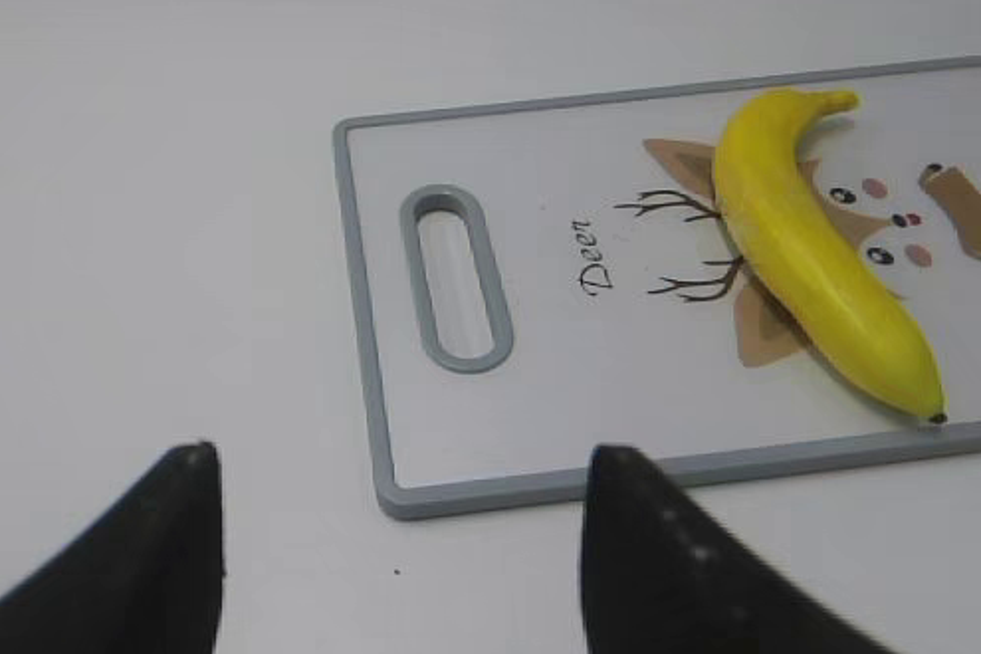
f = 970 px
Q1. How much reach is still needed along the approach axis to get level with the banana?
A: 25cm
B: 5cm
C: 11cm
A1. A

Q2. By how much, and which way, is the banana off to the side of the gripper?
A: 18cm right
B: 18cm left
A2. A

